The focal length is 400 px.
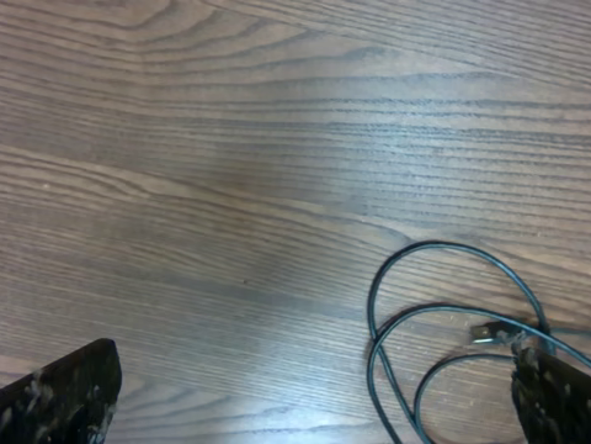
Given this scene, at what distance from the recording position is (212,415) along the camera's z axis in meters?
0.328

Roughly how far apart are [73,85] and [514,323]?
0.371m

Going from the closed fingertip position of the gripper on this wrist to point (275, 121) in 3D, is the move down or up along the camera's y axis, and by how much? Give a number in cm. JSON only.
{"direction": "up", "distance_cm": 10.6}

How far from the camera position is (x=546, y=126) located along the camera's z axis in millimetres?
279

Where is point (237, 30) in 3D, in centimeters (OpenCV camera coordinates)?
(-4.0, -13.3, 28.1)

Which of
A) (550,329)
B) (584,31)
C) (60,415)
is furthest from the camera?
(550,329)

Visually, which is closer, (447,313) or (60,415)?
(60,415)

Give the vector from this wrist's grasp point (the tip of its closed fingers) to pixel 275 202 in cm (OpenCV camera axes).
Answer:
(-2.0, -4.8, 20.3)

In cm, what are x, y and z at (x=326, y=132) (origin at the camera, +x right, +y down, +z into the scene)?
(2.3, -6.4, 28.9)

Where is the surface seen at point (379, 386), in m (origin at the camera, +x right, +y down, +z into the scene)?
(0.068, 0.132, 0.317)

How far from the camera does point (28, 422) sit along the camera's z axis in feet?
0.229

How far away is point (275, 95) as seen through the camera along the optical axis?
287 millimetres

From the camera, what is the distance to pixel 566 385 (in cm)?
7.3

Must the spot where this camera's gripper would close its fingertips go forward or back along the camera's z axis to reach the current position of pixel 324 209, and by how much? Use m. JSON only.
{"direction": "forward", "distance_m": 0.202}

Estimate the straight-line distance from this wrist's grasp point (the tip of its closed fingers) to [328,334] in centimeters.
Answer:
22.5

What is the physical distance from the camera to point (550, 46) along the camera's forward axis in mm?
271

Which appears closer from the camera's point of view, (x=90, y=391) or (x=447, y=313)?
(x=90, y=391)

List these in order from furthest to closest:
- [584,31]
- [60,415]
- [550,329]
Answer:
[550,329]
[584,31]
[60,415]

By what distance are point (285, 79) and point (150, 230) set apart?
0.148 meters

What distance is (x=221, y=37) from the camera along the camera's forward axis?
0.282 m

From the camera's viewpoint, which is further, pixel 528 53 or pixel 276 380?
pixel 276 380

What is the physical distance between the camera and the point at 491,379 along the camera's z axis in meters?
0.311

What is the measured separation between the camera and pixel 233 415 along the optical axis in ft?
1.072

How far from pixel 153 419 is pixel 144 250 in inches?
5.52

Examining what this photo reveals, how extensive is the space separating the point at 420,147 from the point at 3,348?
1.168ft

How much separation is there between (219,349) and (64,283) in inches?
5.04

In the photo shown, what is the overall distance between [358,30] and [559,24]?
0.469ft
